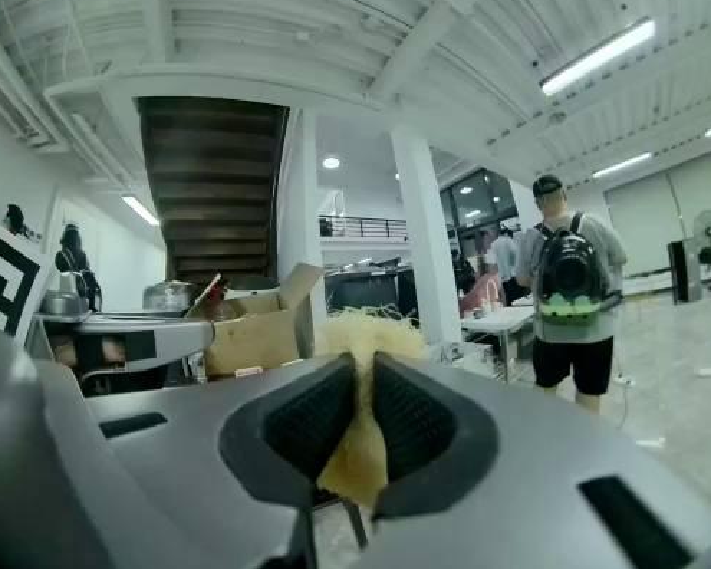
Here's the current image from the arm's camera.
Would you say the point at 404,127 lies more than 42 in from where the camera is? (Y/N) Y
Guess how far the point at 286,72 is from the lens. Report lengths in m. 1.057 m
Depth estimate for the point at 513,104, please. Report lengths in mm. 1428 mm
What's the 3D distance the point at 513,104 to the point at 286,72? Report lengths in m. 2.170 m
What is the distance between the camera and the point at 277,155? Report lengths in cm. 176.0 cm
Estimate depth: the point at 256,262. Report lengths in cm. 266.7 cm
